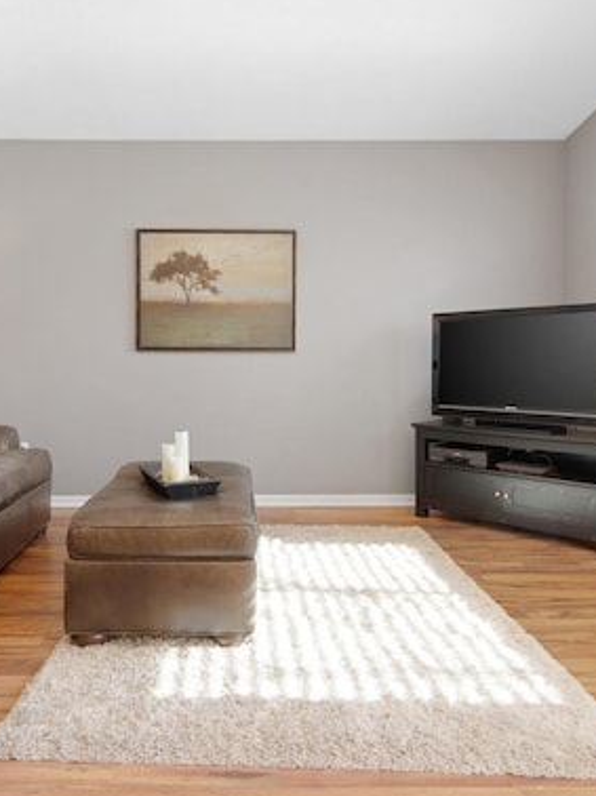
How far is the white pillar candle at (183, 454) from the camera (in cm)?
218.2
